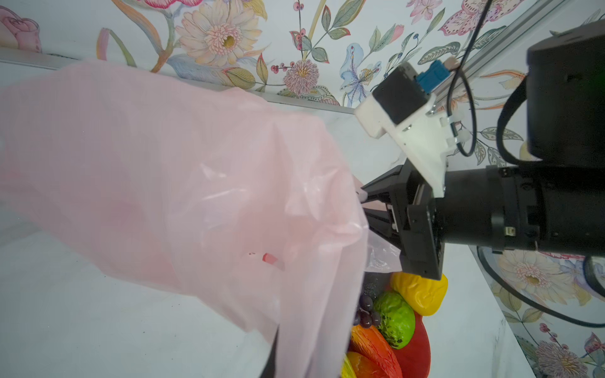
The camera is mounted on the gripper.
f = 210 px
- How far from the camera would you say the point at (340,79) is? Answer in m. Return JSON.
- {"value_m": 0.550}
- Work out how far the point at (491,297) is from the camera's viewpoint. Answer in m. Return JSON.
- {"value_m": 0.531}
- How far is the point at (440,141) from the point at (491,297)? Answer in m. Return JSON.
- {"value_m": 0.614}
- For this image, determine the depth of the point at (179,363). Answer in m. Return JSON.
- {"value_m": 0.231}
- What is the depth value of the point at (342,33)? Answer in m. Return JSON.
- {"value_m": 0.442}
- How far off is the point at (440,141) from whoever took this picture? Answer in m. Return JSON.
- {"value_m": 0.150}
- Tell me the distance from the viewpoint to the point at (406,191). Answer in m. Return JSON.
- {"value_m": 0.157}
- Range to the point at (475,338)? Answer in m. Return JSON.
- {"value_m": 0.451}
